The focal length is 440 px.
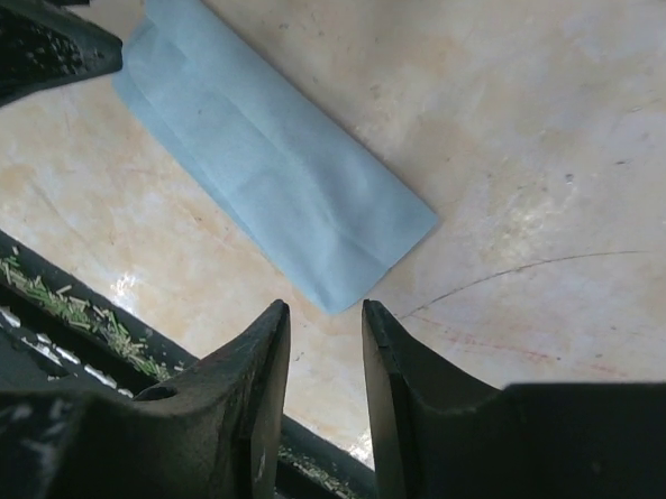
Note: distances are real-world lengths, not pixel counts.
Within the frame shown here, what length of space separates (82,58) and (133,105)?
4.6 centimetres

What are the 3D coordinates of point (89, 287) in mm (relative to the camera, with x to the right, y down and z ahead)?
(-120, 19, 217)

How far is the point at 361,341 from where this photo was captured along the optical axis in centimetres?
19.2

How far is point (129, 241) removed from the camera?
20.5cm

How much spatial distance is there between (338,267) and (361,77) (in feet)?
0.244

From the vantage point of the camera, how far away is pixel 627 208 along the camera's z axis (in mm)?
153

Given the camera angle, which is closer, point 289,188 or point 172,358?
point 289,188

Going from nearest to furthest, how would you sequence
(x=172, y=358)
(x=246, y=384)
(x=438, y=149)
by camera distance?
1. (x=246, y=384)
2. (x=438, y=149)
3. (x=172, y=358)

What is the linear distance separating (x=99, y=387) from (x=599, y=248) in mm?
243

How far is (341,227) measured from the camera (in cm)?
17.9

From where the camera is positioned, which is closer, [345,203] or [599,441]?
[599,441]

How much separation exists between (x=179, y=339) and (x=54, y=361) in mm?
78

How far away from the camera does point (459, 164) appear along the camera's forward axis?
0.162 metres

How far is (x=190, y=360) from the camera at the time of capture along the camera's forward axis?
0.235m

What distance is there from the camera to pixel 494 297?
0.173 metres

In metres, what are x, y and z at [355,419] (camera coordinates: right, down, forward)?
(0.010, 0.079, 0.204)

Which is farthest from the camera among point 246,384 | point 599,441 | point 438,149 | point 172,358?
point 172,358

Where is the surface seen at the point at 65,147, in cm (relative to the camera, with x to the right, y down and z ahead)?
(-12.1, -4.6, 19.9)

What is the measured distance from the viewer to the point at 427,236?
6.79 inches

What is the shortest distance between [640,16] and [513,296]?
10.3cm

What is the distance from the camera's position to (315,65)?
6.47 inches

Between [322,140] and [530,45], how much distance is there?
8.0 cm

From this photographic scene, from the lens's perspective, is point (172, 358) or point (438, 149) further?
point (172, 358)
